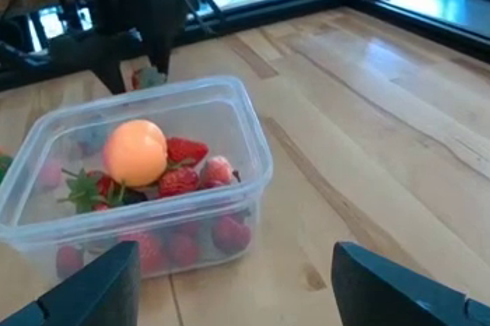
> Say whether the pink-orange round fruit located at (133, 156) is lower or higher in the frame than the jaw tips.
In the frame, the pink-orange round fruit located at (133, 156) appears higher than the jaw tips.
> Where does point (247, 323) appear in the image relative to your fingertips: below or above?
Point (247, 323) appears below the fingertips in the image.
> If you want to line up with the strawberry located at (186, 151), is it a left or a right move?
Left for the strawberry located at (186, 151).
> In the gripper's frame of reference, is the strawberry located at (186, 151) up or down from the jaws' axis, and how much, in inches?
It's 1.4 inches down.
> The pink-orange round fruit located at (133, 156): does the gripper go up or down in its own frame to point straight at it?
You'd move down.
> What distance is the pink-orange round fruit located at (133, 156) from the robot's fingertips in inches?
approx 7.9 inches
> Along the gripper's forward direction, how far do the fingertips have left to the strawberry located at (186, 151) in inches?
8.3 inches in the pointing direction.
